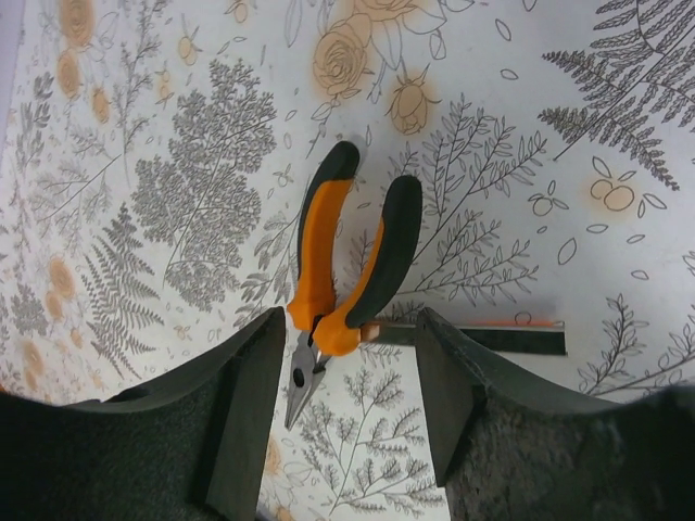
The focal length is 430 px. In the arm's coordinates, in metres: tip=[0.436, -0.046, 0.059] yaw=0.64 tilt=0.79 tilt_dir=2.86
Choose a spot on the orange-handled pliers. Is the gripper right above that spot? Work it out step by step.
Orange-handled pliers: at (329, 328)
Where the gripper would land: (387, 294)
Error right in the image ~ -0.028 m
Error up in the image ~ -0.021 m
Image right, in the arm's axes = (cos(yaw), sin(yaw)) = (cos(0.64), sin(0.64)) = (0.802, 0.597)
Image up, in the arm's axes = (-sin(yaw), cos(yaw)) = (-0.597, 0.802)
Move = error right * image right + error up * image up = -0.028 * (0.802, 0.597) + (-0.021) * (-0.597, 0.802) = (-0.010, -0.034) m
Goal = tip + move = (0.436, -0.046) + (-0.010, -0.034) = (0.426, -0.080) m
Length of the move = sqrt((-0.010)**2 + (-0.034)**2) = 0.035 m
Lined up (within 0.02 m)? 0.035 >= 0.02, so no
